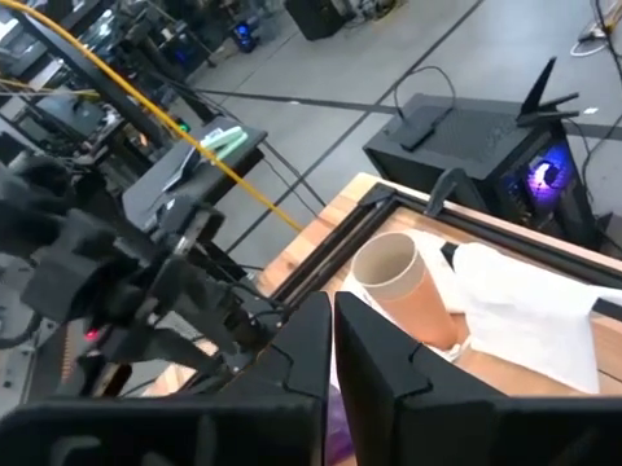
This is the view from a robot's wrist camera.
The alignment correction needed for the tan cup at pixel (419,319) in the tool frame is 13 cm right and 21 cm down.
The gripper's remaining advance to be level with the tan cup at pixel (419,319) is 33 cm.
